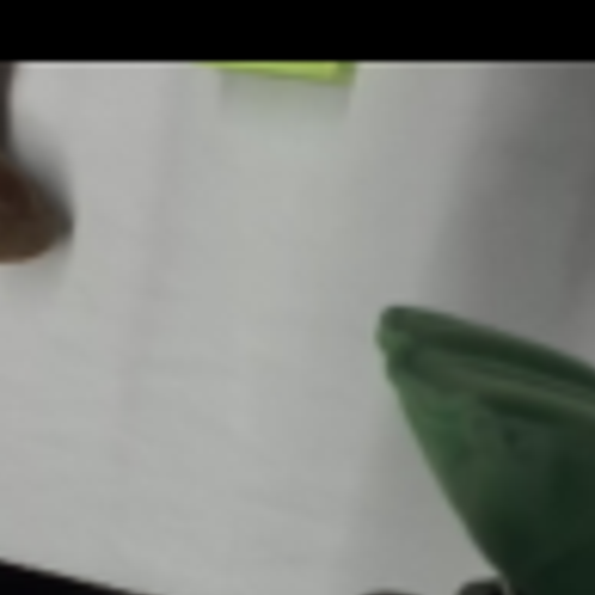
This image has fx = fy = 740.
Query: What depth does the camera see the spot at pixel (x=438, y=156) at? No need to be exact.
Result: 35 centimeters.
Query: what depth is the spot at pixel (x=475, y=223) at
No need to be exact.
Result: 35 centimeters.
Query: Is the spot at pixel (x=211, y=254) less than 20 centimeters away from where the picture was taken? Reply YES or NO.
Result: NO.
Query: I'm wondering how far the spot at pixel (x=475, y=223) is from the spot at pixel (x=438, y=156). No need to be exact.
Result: 3 centimeters.
